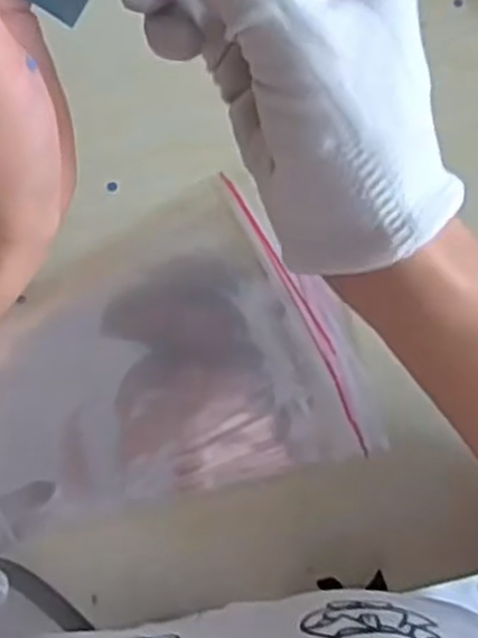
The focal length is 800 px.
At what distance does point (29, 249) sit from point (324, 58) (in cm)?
9.7

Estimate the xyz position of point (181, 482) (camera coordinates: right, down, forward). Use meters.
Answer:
(-0.027, 0.070, 0.378)

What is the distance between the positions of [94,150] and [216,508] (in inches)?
6.60

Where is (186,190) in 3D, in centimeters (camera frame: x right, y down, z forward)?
(-2.4, -6.0, 36.5)

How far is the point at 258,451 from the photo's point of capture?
1.236 feet

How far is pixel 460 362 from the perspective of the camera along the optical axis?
0.267 m

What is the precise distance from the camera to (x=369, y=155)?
8.34 inches

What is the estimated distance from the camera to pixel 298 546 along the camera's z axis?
377 mm

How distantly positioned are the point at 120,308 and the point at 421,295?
17.0 centimetres

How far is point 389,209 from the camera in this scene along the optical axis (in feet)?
0.719

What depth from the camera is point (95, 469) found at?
1.227 feet

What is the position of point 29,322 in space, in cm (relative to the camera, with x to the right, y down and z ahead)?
(-9.6, 0.1, 36.5)

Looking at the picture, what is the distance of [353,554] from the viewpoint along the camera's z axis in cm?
37.8

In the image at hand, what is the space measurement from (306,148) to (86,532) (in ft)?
0.746

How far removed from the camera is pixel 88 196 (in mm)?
362

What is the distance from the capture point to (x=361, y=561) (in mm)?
378

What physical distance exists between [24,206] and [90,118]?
151 millimetres
